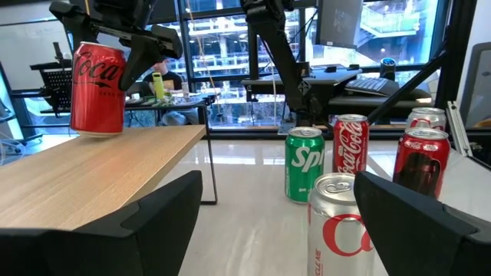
Input: To place a cup beside the green can near (304, 149) on the side away from the red can near (100, 64), should it go left or right of the green can near (304, 149) in the image?
Output: right
Input: A laser rangefinder at the camera fires one pulse that strikes both the red-sided can near (351, 131) and the red can near (100, 64). Does the reflection off the red-sided can near (351, 131) come back later?
Output: yes
Input: In a camera frame with z pointing forward, is the z-offset from the red can near (100, 64) to the red-sided can near (351, 131) negative or positive?
Output: positive
Input: If I poke the left side of the green can near (304, 149), as seen in the image, does it move closer to the red can near (100, 64)?
Output: no
